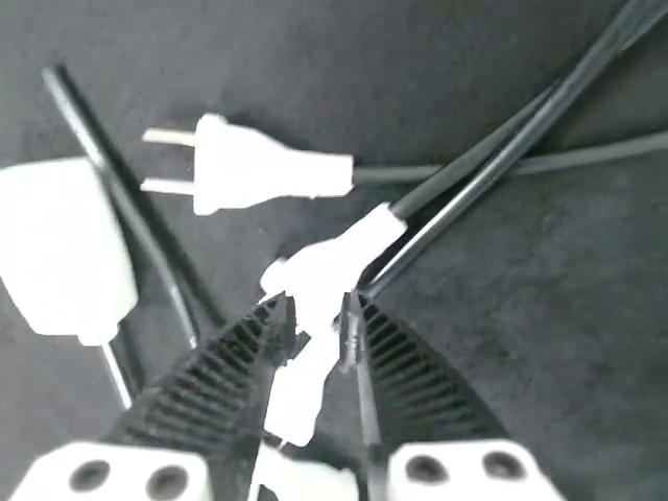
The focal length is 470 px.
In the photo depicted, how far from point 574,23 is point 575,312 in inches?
2.82

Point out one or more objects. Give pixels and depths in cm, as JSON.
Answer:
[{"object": "white outlet socket", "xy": [60, 251], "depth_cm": 13.5}, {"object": "black tablecloth", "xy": [543, 313], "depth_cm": 12.9}, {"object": "held two-prong plug", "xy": [318, 273], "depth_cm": 13.0}, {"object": "free two-prong plug", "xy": [251, 167], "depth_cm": 12.3}]

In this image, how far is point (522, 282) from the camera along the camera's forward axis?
0.127 meters

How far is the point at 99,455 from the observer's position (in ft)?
0.250

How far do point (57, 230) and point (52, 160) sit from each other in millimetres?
23

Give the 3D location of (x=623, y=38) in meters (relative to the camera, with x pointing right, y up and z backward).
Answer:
(0.064, 0.044, -0.102)

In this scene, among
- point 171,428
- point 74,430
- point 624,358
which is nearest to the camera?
point 171,428

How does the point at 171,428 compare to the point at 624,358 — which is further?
the point at 624,358

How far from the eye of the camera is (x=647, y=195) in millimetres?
113

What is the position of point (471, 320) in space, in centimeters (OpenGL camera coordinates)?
(4.0, -2.2, -13.4)

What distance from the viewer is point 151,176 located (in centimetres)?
13.6

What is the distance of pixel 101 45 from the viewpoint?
0.124 meters

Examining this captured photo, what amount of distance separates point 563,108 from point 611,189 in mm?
23

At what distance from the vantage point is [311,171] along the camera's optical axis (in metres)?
0.122

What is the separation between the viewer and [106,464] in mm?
76

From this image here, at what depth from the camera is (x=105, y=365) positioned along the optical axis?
0.169 metres

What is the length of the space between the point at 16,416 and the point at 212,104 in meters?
0.158

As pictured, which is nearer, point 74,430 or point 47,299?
point 47,299
